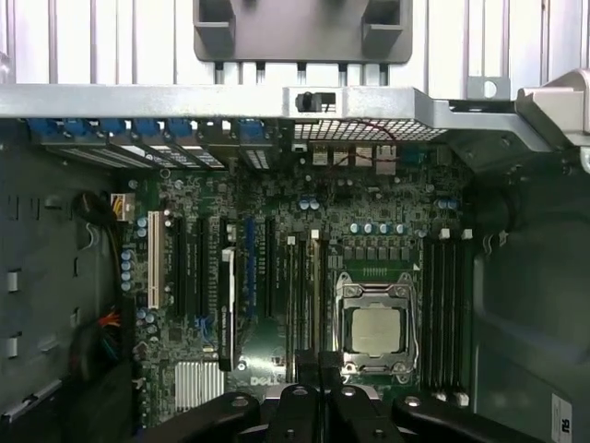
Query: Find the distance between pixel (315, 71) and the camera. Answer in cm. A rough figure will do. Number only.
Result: 35
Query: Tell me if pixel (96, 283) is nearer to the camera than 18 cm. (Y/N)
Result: N
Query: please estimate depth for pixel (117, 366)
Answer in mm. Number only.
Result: 289
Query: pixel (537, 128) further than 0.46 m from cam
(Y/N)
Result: N
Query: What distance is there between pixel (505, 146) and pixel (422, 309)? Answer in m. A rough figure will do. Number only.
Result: 0.17
